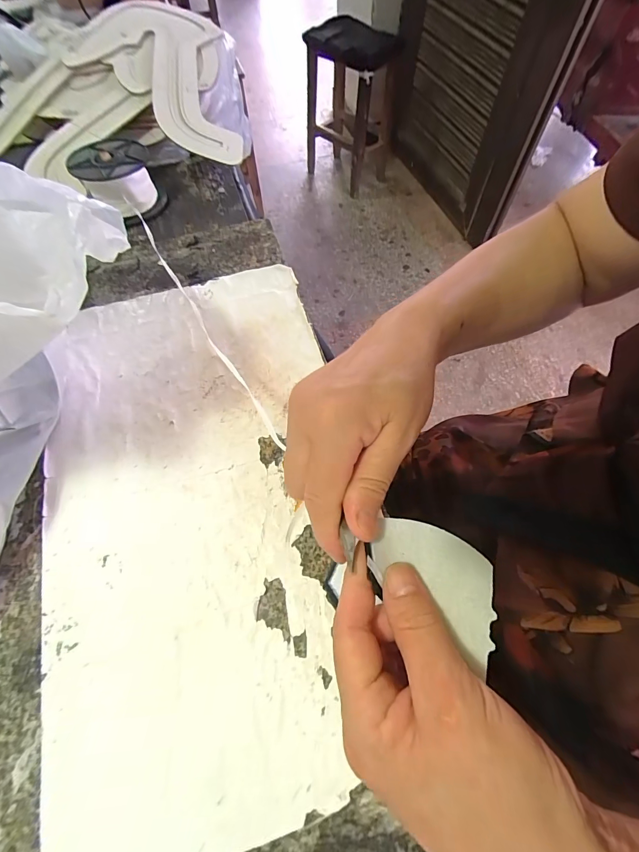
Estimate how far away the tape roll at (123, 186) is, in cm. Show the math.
Edges: (96, 142), (133, 223)
True size ≈ 11.3 cm
Apparent size = sqrt((133 - 96)^2 + (223 - 142)^2) = 89 px
Focal length ≈ 360 px
Distance = focal length * true size / apparent size = 360 * 11.3 / 89 = 45.7 cm
